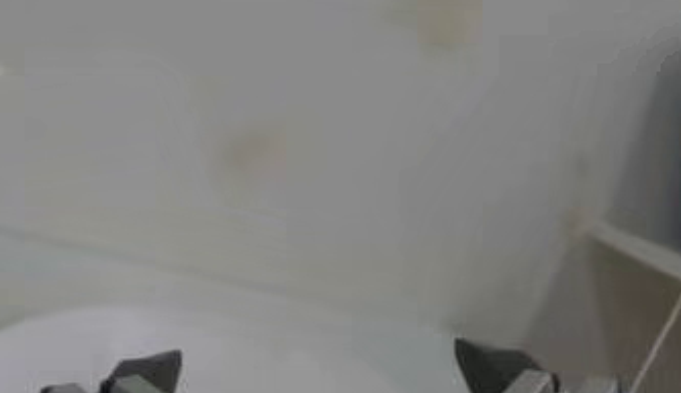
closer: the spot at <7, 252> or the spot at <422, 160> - The spot at <7, 252>
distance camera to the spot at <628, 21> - 765 mm
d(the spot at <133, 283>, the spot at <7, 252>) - 120 mm
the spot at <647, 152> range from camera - 800 mm
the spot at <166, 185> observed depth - 679 mm
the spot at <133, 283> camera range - 620 mm
